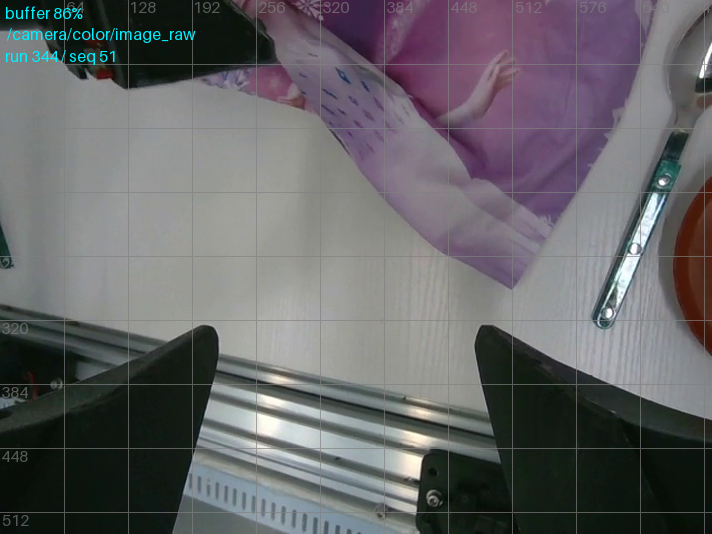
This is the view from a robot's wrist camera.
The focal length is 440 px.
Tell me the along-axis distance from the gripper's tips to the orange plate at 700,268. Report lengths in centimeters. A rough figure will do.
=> 10
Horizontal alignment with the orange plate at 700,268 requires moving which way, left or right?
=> right
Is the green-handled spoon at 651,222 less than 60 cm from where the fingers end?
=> yes
